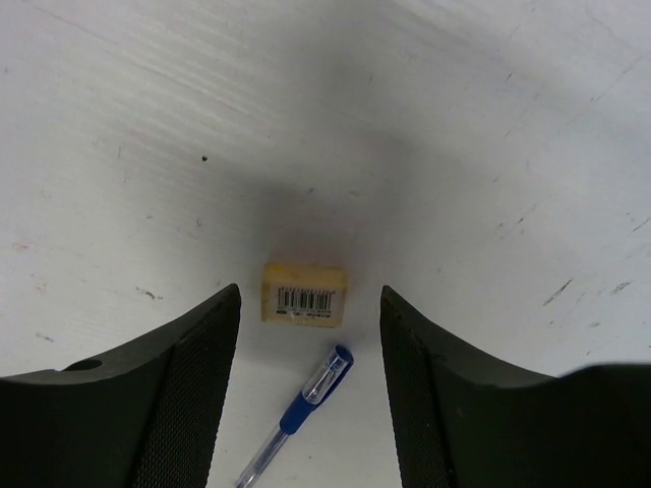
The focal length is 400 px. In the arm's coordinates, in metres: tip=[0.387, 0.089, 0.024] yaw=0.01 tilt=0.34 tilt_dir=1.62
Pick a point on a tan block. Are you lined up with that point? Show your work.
Tan block: pixel (304, 293)
Where the gripper would land: (309, 290)
Offset right in the image ≈ -0.001 m
Offset up in the image ≈ -0.001 m
Image right, in the arm's axes = (cos(yaw), sin(yaw)) = (cos(0.01), sin(0.01)) = (1.000, 0.010)
Image up, in the arm's axes = (-sin(yaw), cos(yaw)) = (-0.010, 1.000)
Move = offset right × image right + offset up × image up = -0.001 × (1.000, 0.010) + (-0.001) × (-0.010, 1.000) = (-0.001, -0.001) m
New position = tip + move = (0.387, 0.089) + (-0.001, -0.001) = (0.386, 0.088) m
Length of the move = √((-0.001)² + (-0.001)²) = 0.001 m
Lined up (within 0.02 m)? 0.001 < 0.02, so yes
